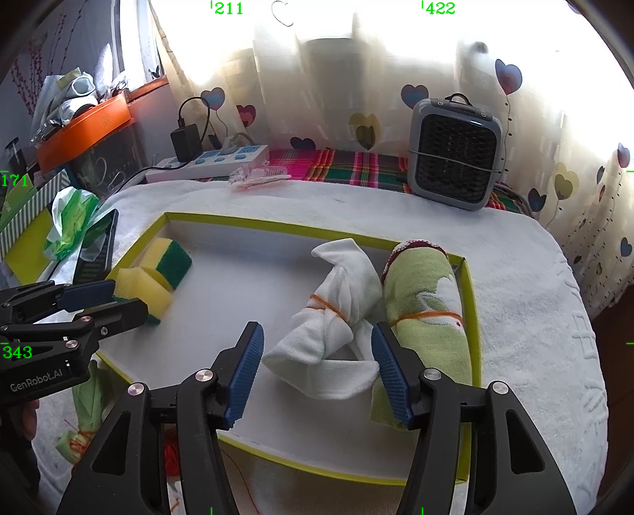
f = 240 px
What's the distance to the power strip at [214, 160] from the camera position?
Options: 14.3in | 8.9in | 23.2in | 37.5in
14.3in
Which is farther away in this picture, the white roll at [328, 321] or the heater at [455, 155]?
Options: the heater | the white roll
the heater
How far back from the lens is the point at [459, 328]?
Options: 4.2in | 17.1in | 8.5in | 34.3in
4.2in
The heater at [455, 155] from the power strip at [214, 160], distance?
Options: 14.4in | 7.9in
14.4in
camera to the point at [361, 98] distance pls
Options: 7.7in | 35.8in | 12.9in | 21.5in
12.9in
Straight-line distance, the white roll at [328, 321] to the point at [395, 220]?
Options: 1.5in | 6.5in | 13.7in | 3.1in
6.5in
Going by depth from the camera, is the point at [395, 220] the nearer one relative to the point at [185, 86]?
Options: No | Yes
Yes
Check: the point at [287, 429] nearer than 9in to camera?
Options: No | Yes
Yes
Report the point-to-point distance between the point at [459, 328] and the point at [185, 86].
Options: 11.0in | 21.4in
21.4in
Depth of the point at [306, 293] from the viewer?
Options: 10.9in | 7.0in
7.0in
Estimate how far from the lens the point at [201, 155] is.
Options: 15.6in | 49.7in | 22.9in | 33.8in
15.6in
